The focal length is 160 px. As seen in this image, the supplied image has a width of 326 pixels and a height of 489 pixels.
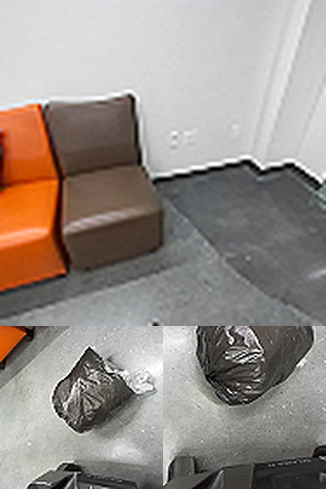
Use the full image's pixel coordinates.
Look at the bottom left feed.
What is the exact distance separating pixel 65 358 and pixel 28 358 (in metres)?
0.412

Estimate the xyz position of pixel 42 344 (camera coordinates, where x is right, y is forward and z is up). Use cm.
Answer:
(-27.2, 116.3, 45.1)

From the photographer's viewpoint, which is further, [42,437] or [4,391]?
[4,391]

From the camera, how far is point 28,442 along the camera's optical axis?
1.177 m

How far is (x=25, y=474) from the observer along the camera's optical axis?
1174mm

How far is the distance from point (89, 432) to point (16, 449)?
717mm

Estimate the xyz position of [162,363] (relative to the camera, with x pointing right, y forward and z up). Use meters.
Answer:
(0.334, 0.612, 0.185)

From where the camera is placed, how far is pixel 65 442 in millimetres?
940

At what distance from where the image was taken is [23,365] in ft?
4.296

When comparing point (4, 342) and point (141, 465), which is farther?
point (4, 342)

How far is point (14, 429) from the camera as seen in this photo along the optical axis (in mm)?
1318

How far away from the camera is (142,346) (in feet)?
2.199

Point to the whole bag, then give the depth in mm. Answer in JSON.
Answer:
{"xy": [89, 396], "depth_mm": 593}

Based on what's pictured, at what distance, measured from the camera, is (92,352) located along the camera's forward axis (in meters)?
0.651

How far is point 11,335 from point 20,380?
334mm

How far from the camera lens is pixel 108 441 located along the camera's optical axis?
0.748 metres

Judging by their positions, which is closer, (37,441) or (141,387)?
(141,387)

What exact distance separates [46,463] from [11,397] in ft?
2.176
